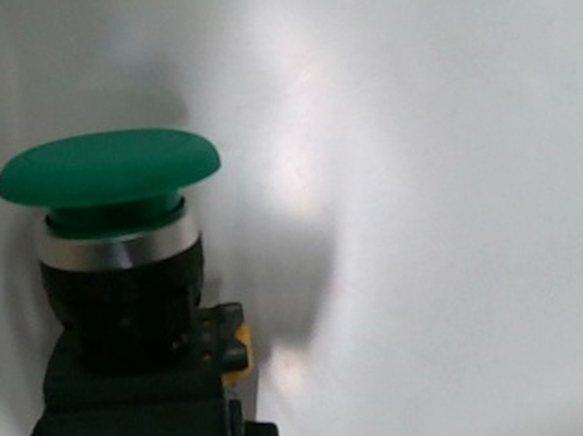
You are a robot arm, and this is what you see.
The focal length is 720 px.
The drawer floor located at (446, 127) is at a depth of 6.3 in.
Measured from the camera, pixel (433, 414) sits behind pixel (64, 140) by 1.7 in.
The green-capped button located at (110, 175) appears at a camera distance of 4.6 in.
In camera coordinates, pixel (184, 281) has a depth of 4.9 in.
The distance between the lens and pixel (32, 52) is 5.5 in.
